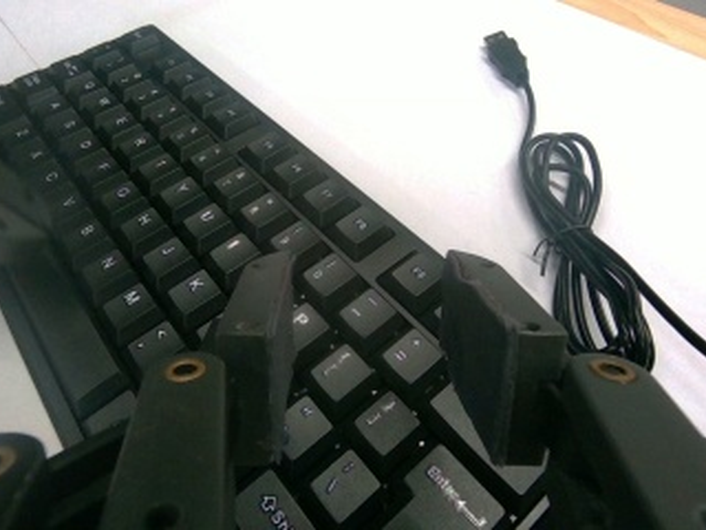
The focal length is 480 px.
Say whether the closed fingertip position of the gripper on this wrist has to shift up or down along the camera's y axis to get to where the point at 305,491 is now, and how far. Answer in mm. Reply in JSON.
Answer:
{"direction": "down", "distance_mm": 51}

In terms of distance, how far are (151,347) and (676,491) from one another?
0.13 m

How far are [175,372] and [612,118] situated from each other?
0.25 m

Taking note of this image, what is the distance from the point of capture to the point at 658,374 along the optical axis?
0.16 m

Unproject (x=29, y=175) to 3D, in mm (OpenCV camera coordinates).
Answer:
(-132, -37, 187)

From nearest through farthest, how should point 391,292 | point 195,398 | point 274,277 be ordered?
1. point 195,398
2. point 274,277
3. point 391,292

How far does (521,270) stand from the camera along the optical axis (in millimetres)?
188

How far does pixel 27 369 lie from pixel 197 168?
0.09 m

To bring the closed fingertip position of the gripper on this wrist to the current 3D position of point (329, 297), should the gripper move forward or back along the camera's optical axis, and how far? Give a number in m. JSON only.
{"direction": "forward", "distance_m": 0.039}

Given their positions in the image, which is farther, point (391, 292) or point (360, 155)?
point (360, 155)

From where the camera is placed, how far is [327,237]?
0.561ft

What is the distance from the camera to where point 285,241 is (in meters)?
0.17

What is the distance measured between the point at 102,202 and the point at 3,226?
0.04m

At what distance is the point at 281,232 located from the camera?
167 millimetres

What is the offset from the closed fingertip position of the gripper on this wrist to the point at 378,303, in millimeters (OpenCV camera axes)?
(5, 6, 38)

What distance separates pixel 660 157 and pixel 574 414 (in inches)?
8.32

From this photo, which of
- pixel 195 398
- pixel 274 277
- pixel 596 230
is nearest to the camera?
pixel 195 398

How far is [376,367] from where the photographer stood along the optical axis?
14.3 centimetres

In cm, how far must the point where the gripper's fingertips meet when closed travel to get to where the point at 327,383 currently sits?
3.6

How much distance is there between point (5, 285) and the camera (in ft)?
0.53

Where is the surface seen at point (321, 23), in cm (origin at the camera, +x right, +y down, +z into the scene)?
(-2.0, -15.2, 29.9)

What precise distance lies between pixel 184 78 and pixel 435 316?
0.17 meters

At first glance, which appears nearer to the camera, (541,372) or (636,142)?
(541,372)

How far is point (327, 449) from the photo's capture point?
0.417 ft

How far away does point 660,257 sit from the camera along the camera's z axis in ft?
0.64

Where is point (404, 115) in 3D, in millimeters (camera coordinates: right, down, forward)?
(26, -75, 244)
